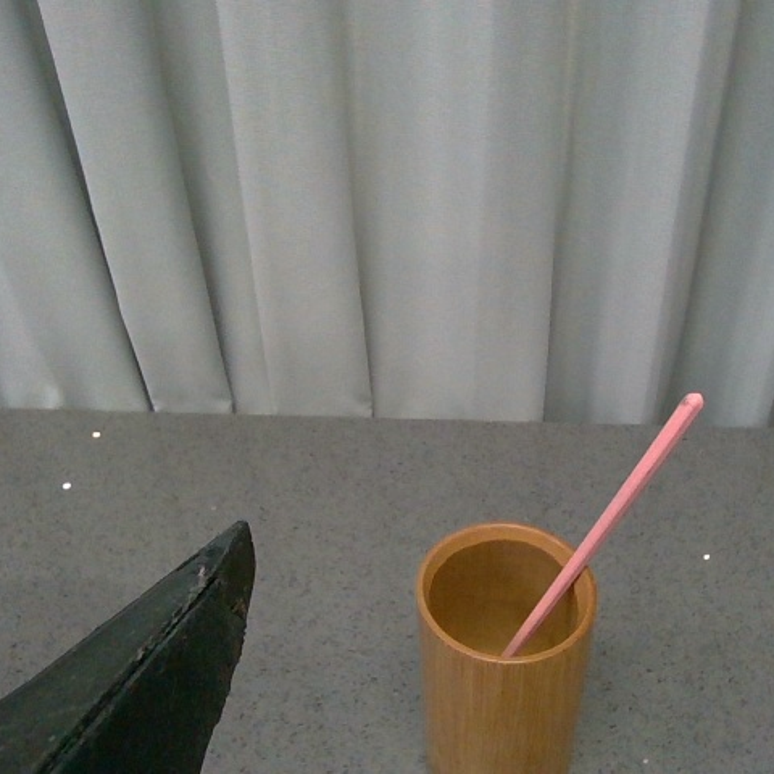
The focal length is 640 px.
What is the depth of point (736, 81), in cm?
51.5
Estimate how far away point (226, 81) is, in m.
0.482
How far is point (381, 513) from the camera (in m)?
0.522
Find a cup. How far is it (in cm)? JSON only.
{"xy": [500, 713], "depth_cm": 27.4}
